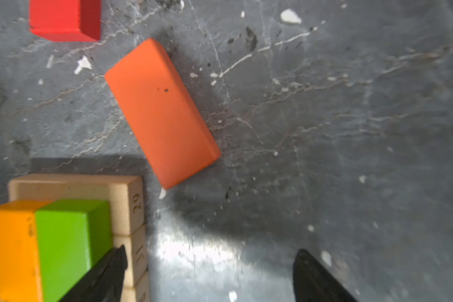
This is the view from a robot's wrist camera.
(1) To push the orange-red bar at (160, 112) toward the red cube at (63, 2), should I put my hand on the right or left side of the orange-red bar at (160, 112), as seen from the camera?
Solution: right
(2) To move the view from the red cube at (63, 2) over to the orange-red bar at (160, 112), should the camera pan left or right?
Solution: right
(3) Measuring in pixels up from the bottom edge of the photo, is the green bar at (66, 243) at a lesser height than the red cube at (63, 2)?
Solution: yes
(4) To slide the green bar at (66, 243) toward the centre of the photo, which side of it should I push, left or right?
Solution: left
(5) Which half of the picture would contain the green bar at (66, 243), right or left, after a flip that keeps the left and right edges where they are?
Solution: left
